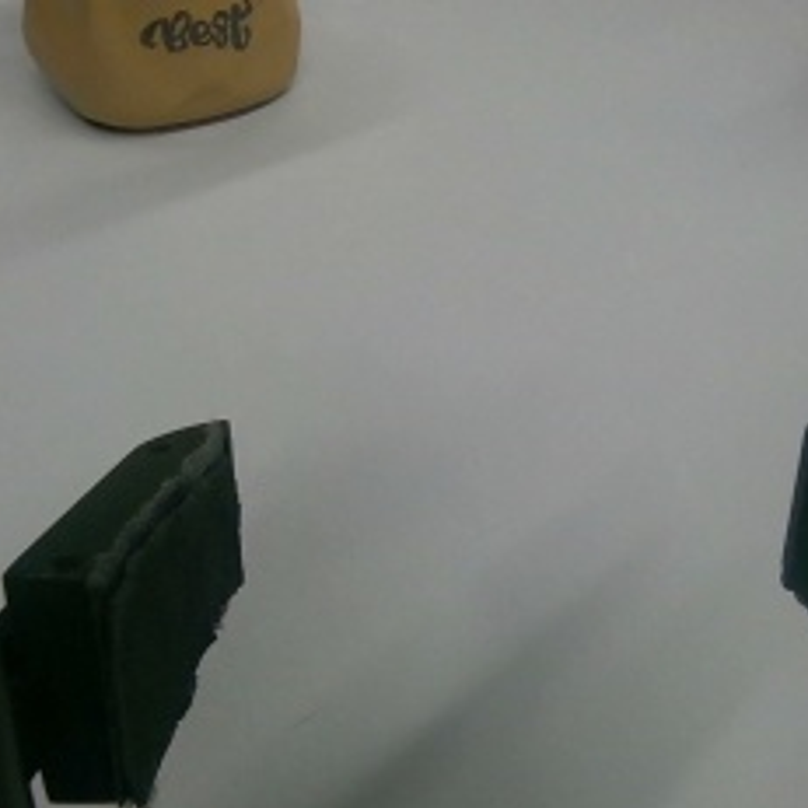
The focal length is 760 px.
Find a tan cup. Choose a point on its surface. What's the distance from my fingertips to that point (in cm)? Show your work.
Where the fingertips would meet: at (516, 463), depth ≈ 11.2 cm
Tan cup: at (166, 57), depth ≈ 22.2 cm
Ahead = object depth - fingertip depth = 22.2 - 11.2 = 11.0 cm
Right of the fingertips ≈ -9.3 cm
Down from the fingertips ≈ -11.3 cm
Distance = √(ahead² + right² + down²) = √(11.0² + (-9.3)² + (-11.3)²) = 18.3 cm
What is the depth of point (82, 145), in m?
0.23
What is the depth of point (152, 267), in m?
0.21
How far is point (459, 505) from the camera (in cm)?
17.6
